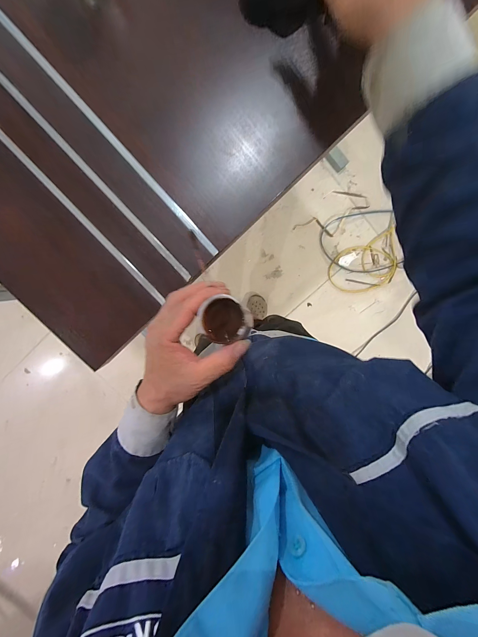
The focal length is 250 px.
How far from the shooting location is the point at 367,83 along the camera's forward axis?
226 millimetres

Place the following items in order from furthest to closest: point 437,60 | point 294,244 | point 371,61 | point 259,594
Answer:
point 294,244 > point 371,61 > point 437,60 > point 259,594

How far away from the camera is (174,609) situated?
13.9cm

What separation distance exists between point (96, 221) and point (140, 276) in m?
0.090

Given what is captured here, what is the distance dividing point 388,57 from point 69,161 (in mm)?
358

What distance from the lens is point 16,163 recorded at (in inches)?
12.40

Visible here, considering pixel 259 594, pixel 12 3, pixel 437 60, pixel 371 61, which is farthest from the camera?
pixel 12 3

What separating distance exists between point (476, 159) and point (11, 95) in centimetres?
50.3

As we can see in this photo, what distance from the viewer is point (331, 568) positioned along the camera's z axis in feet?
0.455

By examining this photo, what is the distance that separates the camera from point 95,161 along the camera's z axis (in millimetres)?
317

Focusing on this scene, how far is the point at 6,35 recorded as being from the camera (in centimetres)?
29.1

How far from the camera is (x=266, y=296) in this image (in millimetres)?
1313

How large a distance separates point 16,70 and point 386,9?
40.1cm

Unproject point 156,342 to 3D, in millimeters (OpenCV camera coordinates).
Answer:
(-81, 23, 243)

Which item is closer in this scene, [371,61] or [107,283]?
[371,61]

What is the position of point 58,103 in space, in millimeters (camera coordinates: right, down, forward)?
(-223, -266, 305)

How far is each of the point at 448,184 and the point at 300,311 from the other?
1.134 m

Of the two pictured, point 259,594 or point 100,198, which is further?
point 100,198

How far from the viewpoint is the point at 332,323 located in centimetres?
135.0

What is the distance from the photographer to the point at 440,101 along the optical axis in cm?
20.2

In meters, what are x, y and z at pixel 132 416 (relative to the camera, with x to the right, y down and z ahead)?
(-0.117, 0.108, 0.271)

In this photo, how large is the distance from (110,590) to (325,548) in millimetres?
146

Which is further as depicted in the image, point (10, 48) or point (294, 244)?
point (294, 244)
